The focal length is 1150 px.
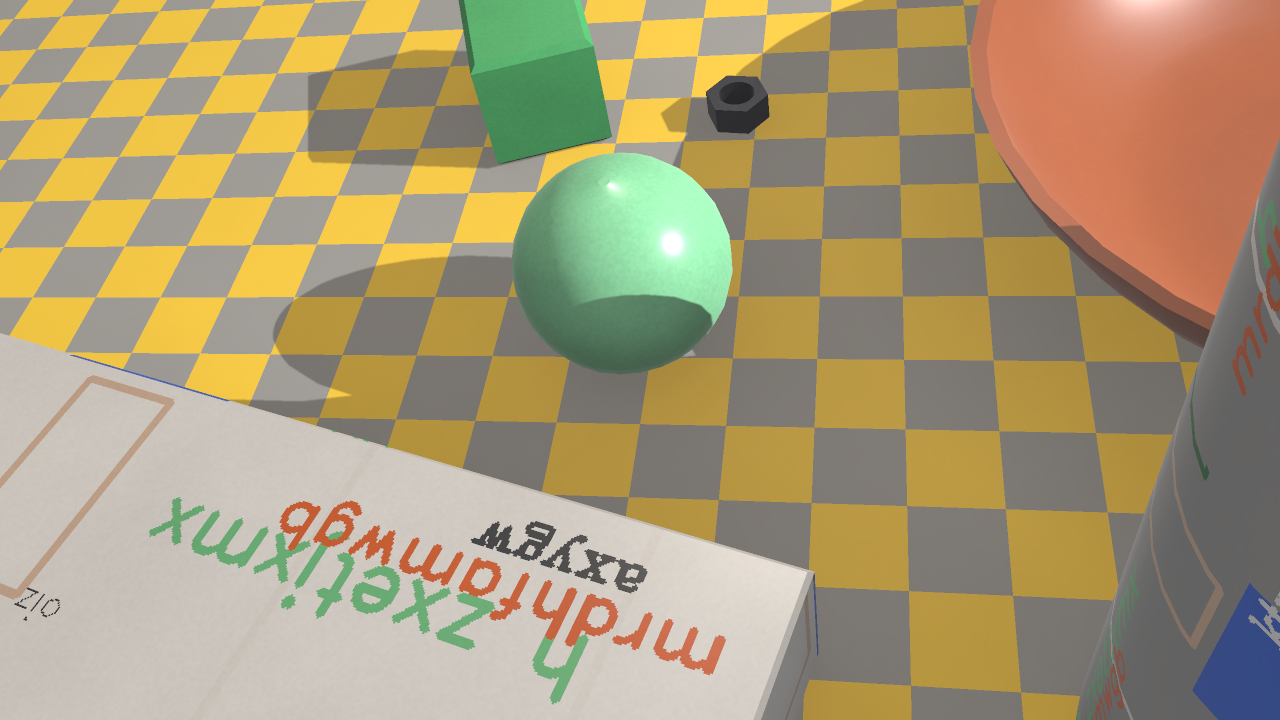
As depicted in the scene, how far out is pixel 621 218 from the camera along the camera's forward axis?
0.198 metres

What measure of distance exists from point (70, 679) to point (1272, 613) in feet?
0.515

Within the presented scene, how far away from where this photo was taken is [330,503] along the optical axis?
0.602ft

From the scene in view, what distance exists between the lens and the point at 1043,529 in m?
0.194

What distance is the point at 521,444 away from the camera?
0.724 ft

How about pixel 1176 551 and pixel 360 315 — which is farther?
pixel 360 315

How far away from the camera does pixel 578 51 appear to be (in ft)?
0.834

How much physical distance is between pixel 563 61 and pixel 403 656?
14.3 centimetres

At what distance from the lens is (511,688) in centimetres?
15.9

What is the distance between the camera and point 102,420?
202mm

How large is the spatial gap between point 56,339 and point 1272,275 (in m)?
0.246

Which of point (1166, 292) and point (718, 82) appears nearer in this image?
point (1166, 292)

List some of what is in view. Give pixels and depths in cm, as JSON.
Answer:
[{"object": "ball", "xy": [621, 263], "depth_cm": 19.7}, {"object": "nut", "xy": [737, 104], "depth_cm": 26.6}]

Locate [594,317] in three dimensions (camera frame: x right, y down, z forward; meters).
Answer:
(-0.008, -0.007, 0.201)

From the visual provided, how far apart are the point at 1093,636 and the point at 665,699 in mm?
72

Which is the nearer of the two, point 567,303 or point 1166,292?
point 1166,292

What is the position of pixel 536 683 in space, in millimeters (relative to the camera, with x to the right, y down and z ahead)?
(-14, 45, 159)

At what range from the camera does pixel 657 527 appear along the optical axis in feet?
0.565
